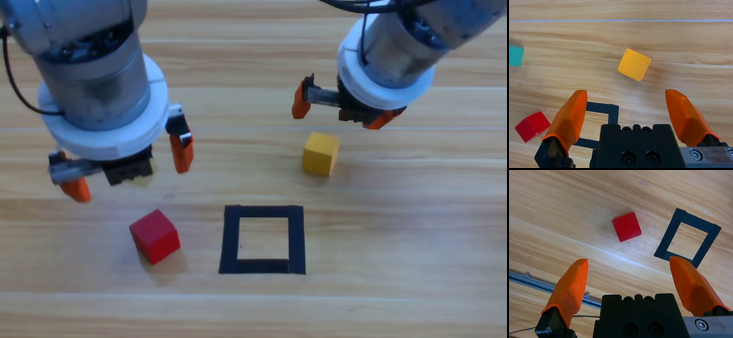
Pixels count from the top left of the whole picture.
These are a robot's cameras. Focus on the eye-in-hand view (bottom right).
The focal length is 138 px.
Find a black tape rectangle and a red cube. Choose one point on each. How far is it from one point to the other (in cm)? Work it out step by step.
Black tape rectangle: at (669, 232), depth ≈ 27.5 cm
Red cube: at (626, 226), depth ≈ 23.1 cm
Gap in the image plane ≈ 8.8 cm
Depth gap = 27.5 - 23.1 = 4.4 cm
Straight-line distance = √(gap in the image plane² + depth gap²) = √(8.8² + 4.4²) = 9.8 cm
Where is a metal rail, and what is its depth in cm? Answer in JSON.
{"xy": [530, 278], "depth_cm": 29.8}
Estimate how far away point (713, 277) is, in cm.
30.8
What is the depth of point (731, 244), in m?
0.28
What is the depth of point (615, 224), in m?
0.23
